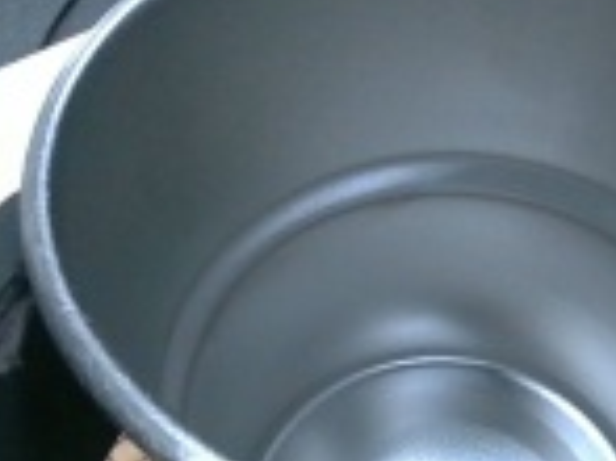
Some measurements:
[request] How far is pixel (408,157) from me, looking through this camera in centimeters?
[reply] ~12.4 cm.
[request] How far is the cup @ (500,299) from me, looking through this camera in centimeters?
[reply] ~13.2 cm.
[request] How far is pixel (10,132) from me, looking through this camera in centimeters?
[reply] ~40.0 cm.
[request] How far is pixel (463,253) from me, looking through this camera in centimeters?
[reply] ~13.0 cm.
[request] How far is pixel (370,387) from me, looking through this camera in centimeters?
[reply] ~13.8 cm.
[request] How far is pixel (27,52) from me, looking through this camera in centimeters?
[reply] ~150.5 cm.
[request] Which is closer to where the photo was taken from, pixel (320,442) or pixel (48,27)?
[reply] Pixel (320,442).
